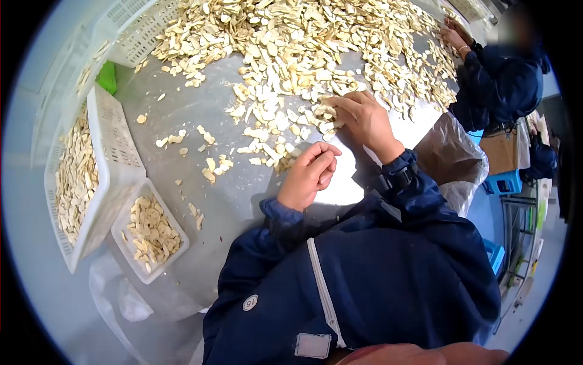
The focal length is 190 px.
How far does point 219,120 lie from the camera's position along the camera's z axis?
392 mm

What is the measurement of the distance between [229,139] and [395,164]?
1.120 feet

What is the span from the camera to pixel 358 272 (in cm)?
18.8

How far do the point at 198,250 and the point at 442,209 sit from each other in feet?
1.73

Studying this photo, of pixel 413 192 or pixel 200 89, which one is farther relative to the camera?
pixel 200 89

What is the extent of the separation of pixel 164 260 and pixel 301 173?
0.41 metres

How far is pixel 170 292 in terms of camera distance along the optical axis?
15.25 inches

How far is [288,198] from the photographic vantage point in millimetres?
325

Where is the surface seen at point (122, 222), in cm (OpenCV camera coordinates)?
(-46.8, 13.3, 36.8)

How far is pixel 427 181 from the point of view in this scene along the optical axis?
0.928 ft

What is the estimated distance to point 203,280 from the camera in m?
0.39

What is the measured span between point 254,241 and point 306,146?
0.720ft

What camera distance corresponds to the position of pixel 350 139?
0.39 metres

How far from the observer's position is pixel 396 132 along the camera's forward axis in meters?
0.39

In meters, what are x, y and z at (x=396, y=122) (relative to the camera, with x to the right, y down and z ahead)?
(0.270, -0.133, 0.389)

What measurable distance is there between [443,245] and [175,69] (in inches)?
26.23

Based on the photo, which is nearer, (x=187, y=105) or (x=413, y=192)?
(x=413, y=192)

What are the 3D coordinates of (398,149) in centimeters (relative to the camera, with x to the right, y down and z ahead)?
(21.2, -5.1, 30.5)

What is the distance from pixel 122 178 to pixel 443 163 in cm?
118.5

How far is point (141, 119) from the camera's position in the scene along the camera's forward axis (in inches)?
15.10
